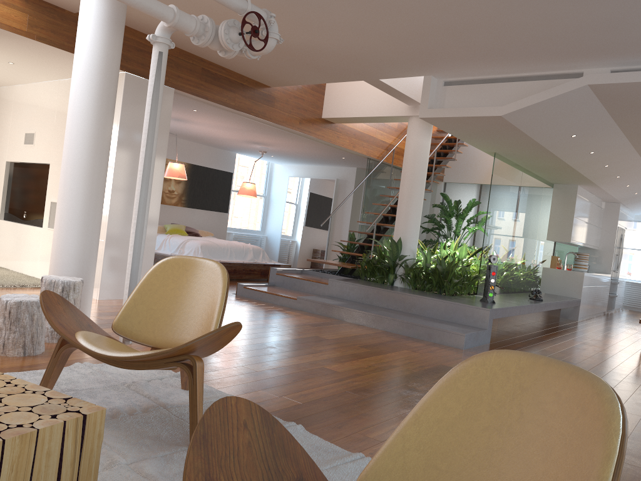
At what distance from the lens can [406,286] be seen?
7.06 m

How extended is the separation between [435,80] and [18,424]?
18.1 feet

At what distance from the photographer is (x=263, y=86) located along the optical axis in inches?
276

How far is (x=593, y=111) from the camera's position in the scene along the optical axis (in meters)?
5.59

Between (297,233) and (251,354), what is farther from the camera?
(297,233)

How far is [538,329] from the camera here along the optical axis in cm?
748

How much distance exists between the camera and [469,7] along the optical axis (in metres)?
4.04

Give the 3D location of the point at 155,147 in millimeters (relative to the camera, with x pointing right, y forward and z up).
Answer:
(-1158, 3897, 653)

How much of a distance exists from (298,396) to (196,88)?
414 cm

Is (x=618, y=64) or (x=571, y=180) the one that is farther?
(x=571, y=180)

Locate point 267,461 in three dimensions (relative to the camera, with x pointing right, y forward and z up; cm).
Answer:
(-12, 127, -51)

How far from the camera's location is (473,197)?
11154 mm

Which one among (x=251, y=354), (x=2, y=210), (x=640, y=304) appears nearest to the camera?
(x=251, y=354)

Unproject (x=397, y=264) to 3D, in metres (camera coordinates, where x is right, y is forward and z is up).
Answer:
(0.99, 7.08, -0.31)

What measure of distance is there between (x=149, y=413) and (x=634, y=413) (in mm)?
3159

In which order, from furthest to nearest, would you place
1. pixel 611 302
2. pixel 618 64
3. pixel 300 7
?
pixel 611 302 > pixel 618 64 > pixel 300 7

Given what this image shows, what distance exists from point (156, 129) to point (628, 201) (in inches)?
404

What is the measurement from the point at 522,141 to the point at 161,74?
4.25 metres

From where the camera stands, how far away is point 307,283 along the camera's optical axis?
723 cm

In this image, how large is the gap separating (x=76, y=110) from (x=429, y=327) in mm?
3703

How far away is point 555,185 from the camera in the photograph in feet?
31.5

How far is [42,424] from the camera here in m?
1.09

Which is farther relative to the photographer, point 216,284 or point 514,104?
point 514,104
